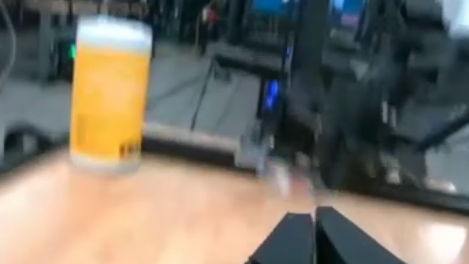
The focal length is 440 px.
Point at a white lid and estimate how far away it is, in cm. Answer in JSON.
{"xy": [122, 34], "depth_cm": 62.3}
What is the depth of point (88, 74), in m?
0.624
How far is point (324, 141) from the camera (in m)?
0.506
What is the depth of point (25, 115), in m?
3.539
